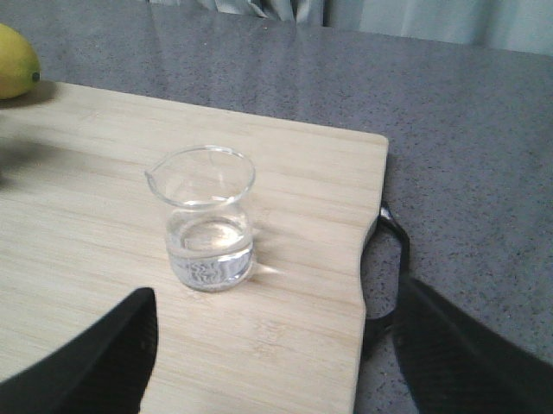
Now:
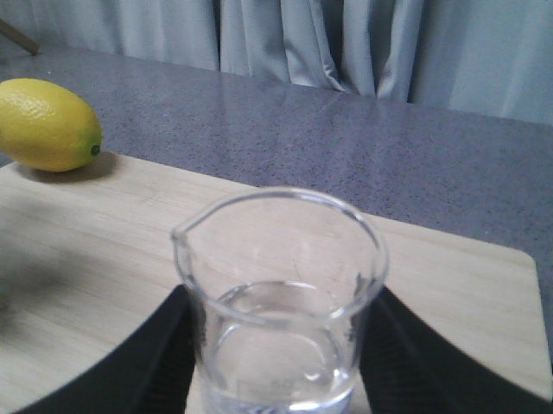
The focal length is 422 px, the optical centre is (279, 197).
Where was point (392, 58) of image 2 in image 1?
out of view
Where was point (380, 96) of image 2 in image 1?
[298, 20]
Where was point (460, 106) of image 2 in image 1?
[368, 27]
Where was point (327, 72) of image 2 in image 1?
[250, 0]
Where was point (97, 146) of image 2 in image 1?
[37, 73]
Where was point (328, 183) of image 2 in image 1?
[245, 98]
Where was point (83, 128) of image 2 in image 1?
[22, 57]
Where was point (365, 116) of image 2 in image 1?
[283, 40]
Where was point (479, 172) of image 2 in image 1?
[371, 83]
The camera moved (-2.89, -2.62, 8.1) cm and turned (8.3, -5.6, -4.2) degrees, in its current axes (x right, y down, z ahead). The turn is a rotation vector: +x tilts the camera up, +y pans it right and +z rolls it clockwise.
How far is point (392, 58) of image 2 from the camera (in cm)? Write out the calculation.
Same point in image 1: out of view, so can't triangulate
Estimated depth ≈ 54.9 cm
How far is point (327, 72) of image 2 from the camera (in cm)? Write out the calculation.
Same point in image 1: (250, 0)
Lens distortion: small
With the camera's turn undone = (250, 0) rotated by (-8.3, 5.6, 4.2) degrees = (303, 70)
Parallax in x = 303 − 327 = -24 px
Pixels from centre = 303 − 279 = 24 px
Depth = (focal length × move right − pixels from centre × move ahead) / parallax = (422 × (-2.89) − 24 × 8.1) / (-24) = (-1219.58 − 194.4) / (-24) = -1413.98 / (-24) = 58.9 cm
